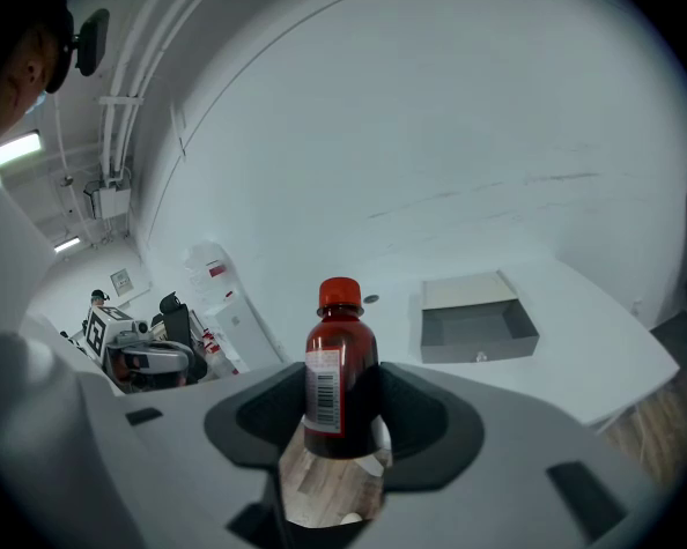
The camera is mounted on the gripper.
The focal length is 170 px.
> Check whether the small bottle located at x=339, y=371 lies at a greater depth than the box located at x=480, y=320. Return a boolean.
false
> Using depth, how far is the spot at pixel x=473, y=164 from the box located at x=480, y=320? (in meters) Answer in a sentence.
The vector from the spot at pixel x=473, y=164 to the box located at x=480, y=320 has a length of 0.458 meters.
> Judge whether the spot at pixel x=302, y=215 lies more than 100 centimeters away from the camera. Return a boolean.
false
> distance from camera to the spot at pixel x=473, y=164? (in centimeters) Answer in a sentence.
The spot at pixel x=473, y=164 is at a depth of 41.0 centimeters.
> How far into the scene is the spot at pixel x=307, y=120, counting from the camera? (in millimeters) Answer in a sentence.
The camera sees the spot at pixel x=307, y=120 at a depth of 546 millimeters.
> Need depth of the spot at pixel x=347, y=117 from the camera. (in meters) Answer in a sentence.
The camera is separated from the spot at pixel x=347, y=117 by 0.492 meters.
